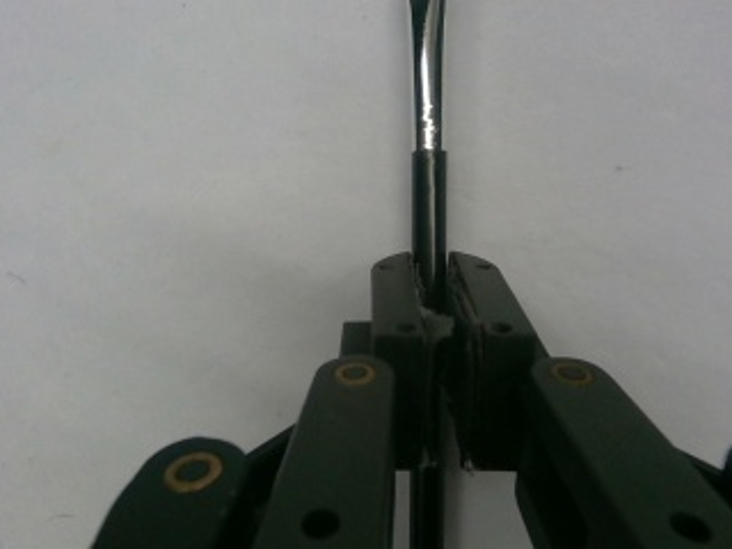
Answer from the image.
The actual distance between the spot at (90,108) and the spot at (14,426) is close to 8.8 centimetres.
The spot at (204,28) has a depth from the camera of 12.9 centimetres.
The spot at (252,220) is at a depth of 12.4 centimetres.
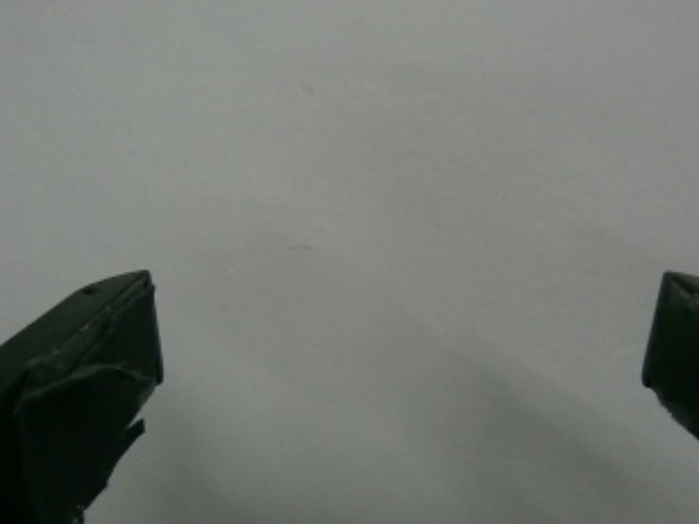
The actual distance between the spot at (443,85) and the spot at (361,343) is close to 9.7 centimetres.
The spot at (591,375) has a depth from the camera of 13.2 centimetres.
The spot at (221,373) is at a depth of 14.5 centimetres.
